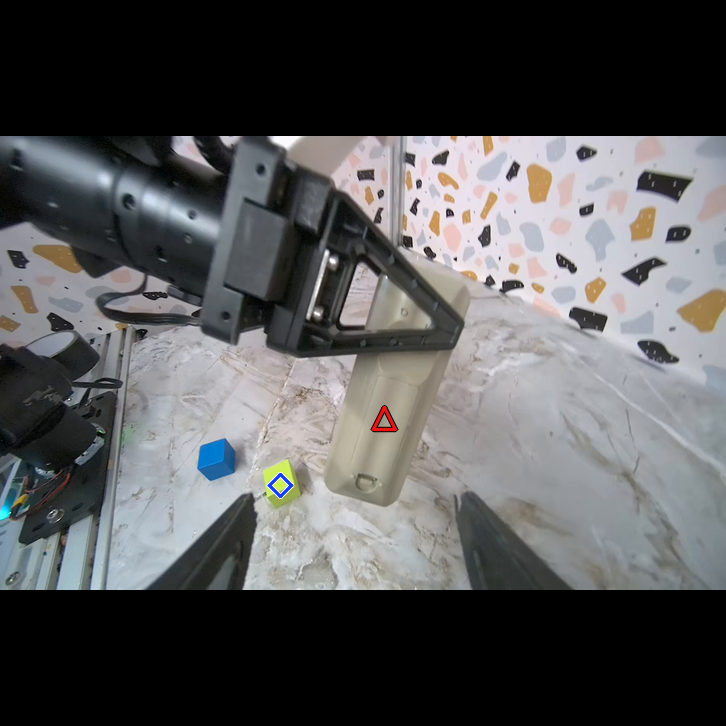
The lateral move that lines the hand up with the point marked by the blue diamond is 0.078 m to the left.
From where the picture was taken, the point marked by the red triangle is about 0.138 m away.
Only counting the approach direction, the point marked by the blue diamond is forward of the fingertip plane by 0.124 m.
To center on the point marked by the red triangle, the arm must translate right.
